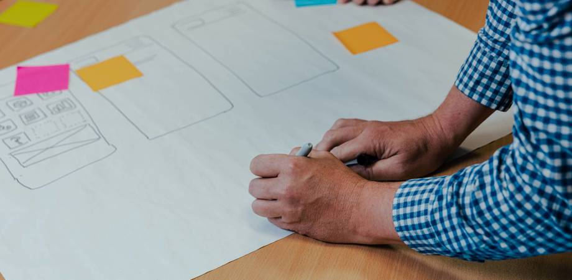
Given 300 cm, is the yellow sticky note at (109, 73) nearer the camera than that? Answer yes or no. Yes
Given 70 cm, is the pink sticky note at (41, 79) nearer the camera than that? Answer yes or no. No
Given 240 cm, is the orange sticky note at (365, 37) nearer the camera than that? Answer yes or no. Yes
Given 200 cm, is the spot at (213, 45) nearer the camera than that? Answer yes or no. Yes
Given 200 cm, is the spot at (66, 217) nearer the camera than that? Answer yes or no. Yes
Given 200 cm, is the spot at (260, 92) nearer the camera than that? Answer yes or no. Yes
Give me the direct distance from the spot at (66, 217) to the orange sticky note at (365, 37). Around 50.3 cm
